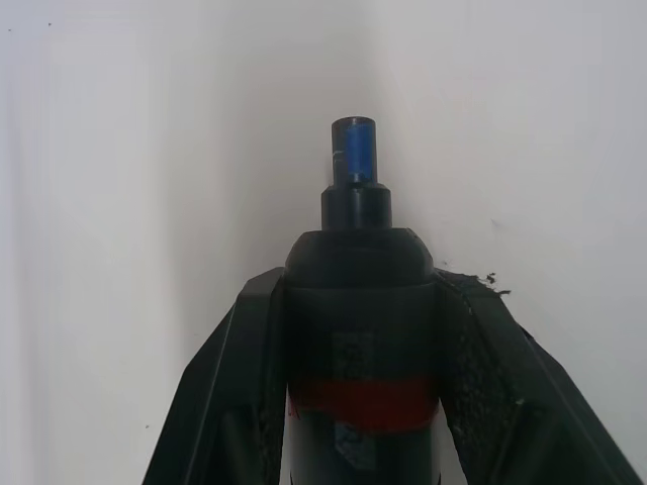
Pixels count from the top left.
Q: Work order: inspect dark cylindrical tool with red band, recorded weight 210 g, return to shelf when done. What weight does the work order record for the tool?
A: The work order records a weight of 210 g.
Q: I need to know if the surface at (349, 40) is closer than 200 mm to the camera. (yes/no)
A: Yes.
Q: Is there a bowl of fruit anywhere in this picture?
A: No, there is no bowl of fruit in the picture.
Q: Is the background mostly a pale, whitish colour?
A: Yes, the background is mostly pale and whitish.
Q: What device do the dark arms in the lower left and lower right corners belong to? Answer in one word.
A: Gripper
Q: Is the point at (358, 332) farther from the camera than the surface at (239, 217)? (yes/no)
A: No.
